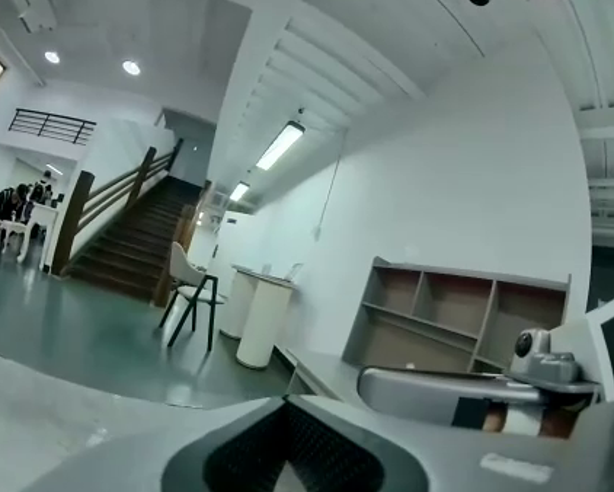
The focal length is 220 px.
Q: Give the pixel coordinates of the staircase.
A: (134, 237)
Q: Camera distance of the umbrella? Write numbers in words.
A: No umbrella in this image.
